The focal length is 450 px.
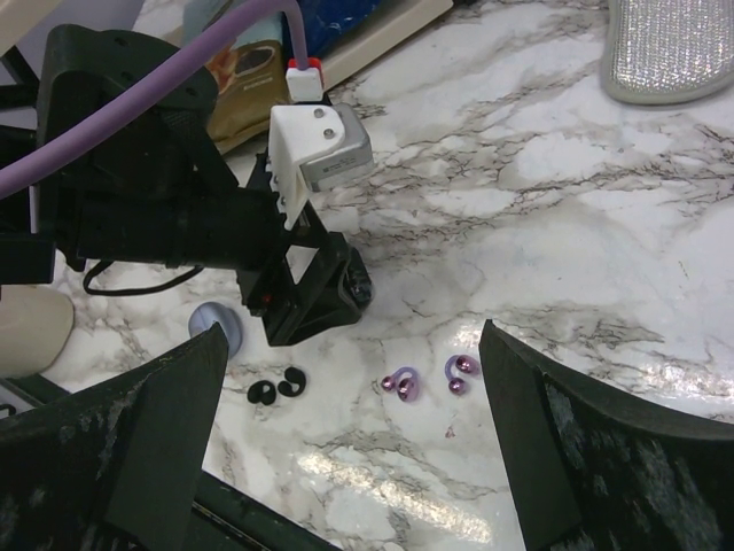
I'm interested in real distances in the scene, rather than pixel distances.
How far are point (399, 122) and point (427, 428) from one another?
0.28 metres

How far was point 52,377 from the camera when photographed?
56.7cm

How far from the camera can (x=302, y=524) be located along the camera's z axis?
0.36 m

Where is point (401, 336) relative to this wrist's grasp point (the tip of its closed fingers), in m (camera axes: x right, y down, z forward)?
(0.032, 0.028, 0.217)

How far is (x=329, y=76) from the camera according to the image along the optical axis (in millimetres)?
463

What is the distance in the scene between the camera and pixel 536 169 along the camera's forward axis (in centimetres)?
35.6

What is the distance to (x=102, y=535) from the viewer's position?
8.1 cm

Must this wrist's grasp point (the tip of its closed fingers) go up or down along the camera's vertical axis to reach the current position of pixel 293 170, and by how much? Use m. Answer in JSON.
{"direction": "up", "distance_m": 0.078}

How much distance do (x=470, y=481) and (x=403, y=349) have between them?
10.8 centimetres

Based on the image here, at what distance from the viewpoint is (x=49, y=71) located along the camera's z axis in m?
0.18

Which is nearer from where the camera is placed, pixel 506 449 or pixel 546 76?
pixel 506 449

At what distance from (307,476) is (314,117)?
278 millimetres

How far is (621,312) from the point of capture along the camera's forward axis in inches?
11.78

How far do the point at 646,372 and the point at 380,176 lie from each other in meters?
0.27

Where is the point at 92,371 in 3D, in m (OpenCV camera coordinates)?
(-0.332, 0.111, 0.533)

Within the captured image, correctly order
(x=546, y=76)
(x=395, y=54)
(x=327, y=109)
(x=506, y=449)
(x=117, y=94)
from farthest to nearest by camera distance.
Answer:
(x=395, y=54)
(x=546, y=76)
(x=327, y=109)
(x=117, y=94)
(x=506, y=449)

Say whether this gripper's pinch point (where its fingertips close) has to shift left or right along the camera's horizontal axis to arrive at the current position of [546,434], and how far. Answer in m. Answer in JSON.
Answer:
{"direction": "right", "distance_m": 0.043}

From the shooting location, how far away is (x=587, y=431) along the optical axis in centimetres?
7.6

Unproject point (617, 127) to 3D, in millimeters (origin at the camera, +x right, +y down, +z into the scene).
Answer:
(187, -113, 336)

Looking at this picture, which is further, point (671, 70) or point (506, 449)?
point (671, 70)

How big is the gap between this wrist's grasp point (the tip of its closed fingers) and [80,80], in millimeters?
152

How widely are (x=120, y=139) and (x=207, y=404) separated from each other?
0.448 feet

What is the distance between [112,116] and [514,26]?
1.229 ft

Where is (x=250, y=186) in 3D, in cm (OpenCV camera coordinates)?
(-8.4, -6.5, 31.8)

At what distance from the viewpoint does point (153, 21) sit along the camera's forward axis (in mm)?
727

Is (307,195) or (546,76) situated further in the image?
(546,76)

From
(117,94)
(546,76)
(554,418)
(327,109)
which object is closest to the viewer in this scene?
(554,418)
